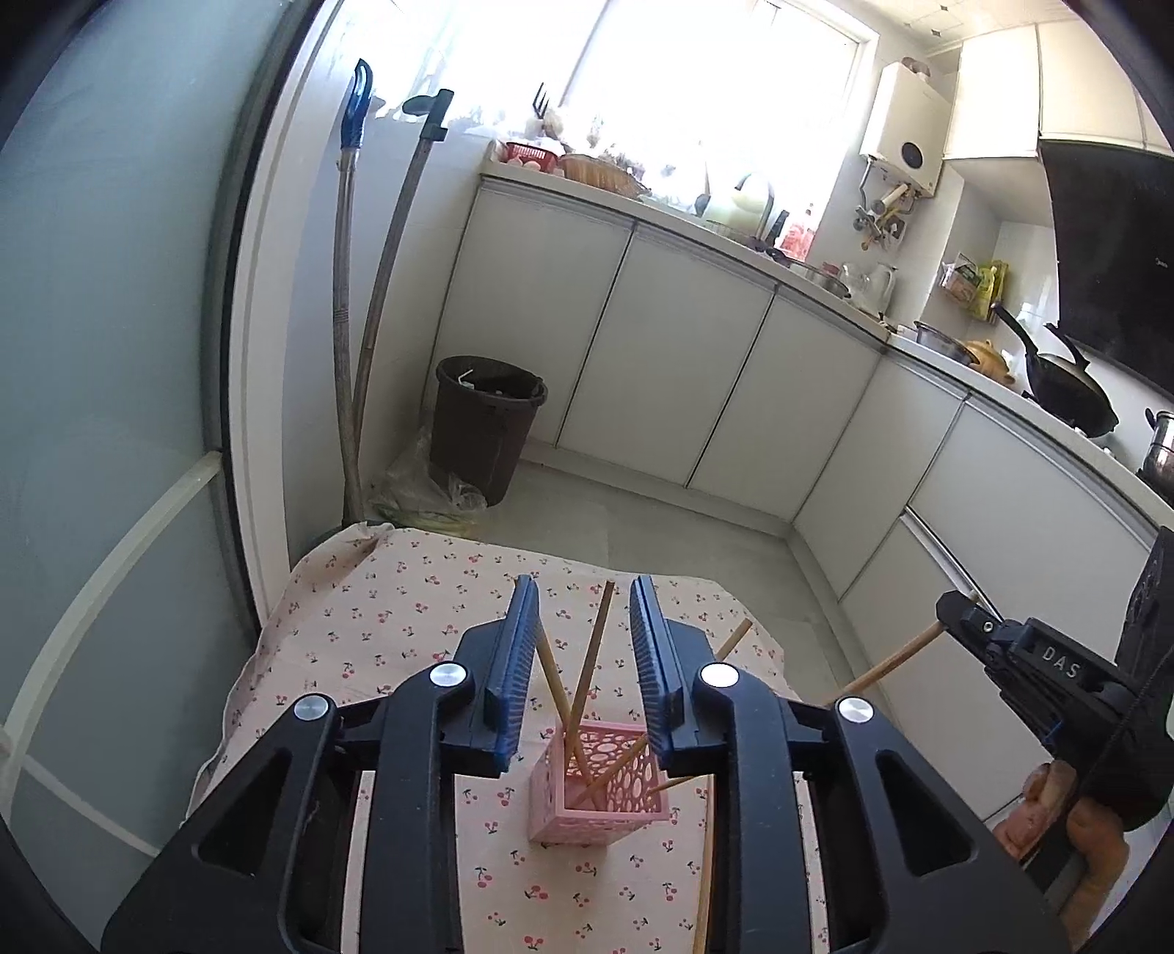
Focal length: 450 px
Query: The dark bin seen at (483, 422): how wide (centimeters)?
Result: 21.1
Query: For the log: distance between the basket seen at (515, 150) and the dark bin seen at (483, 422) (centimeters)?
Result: 73.4
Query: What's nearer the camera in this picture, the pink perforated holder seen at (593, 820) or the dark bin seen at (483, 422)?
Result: pink perforated holder
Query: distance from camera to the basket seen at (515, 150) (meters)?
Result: 0.938
